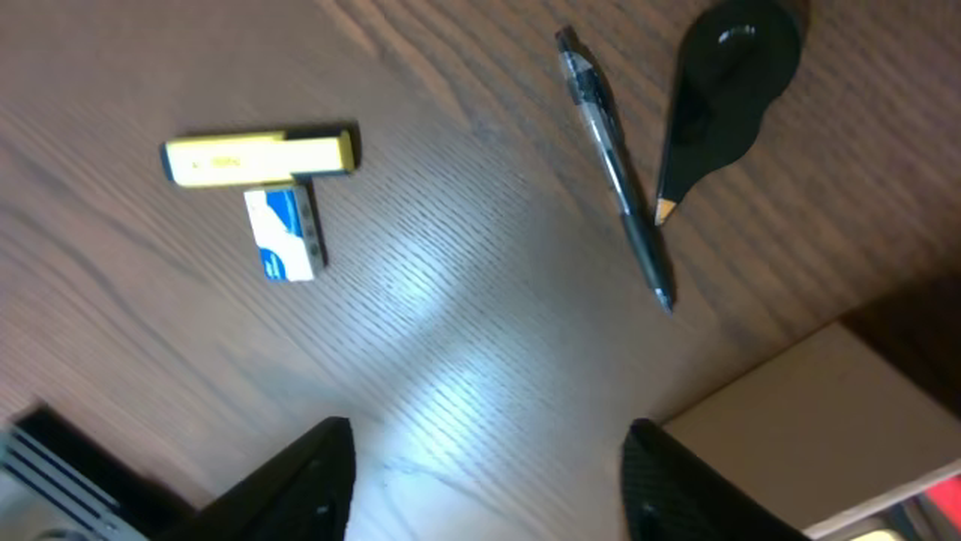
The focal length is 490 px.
A curtain drawn sideways across the camera's view hides the yellow highlighter near (289, 157) sooner than the pen near (586, 84). Was it drawn from the left or right?
A. left
B. right
A
If I poke the right side of the pen near (586, 84), as seen in the image, does it move closer to the yellow highlighter near (289, 157)?
A. no
B. yes
B
